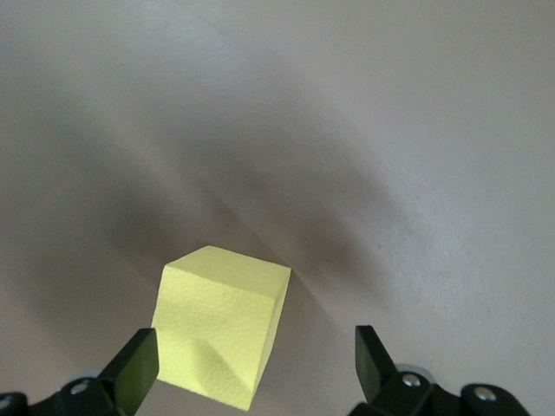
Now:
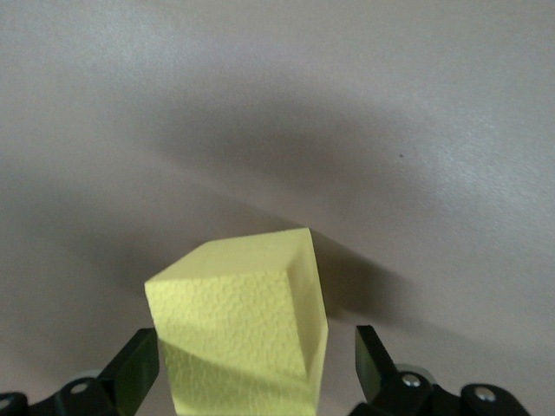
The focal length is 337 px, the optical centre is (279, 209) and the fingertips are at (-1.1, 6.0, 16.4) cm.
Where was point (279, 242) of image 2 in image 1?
[268, 272]
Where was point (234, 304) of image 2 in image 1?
[226, 308]
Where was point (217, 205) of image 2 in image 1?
[219, 215]
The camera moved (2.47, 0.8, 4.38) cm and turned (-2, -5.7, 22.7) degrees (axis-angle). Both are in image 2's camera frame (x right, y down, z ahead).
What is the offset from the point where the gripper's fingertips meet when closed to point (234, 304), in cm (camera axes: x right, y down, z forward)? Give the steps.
Match in image 1: (226, 308)
Lens distortion: small
With the camera's turn undone = (226, 308) rotated by (2, 5.7, -22.7) degrees = (299, 301)
Disparity in x = 299 - 234 = 65 px
Pixels from centre = 299 - 279 = 20 px
Depth = (focal length * move right - pixels from centre * move ahead) / disparity = (337 * 2.47 - 20 * 4.38) / 65 = (832.39 - 87.6) / 65 = 744.79 / 65 = 11.5 cm
Right of the camera = (x - centre x) * depth / focal length = (234 - 279) * 11.5 / 337 = -1.5 cm
Down from the camera = (y - centre y) * depth / focal length = (304 - 209) * 11.5 / 337 = 3.2 cm
From the fingertips = (right, down, depth) - fingertips = (-1.5, 3.2, 11.5) - (-1.1, 6.0, 16.4) = (-0.4, -2.8, -4.9) cm
Between the fingers? no
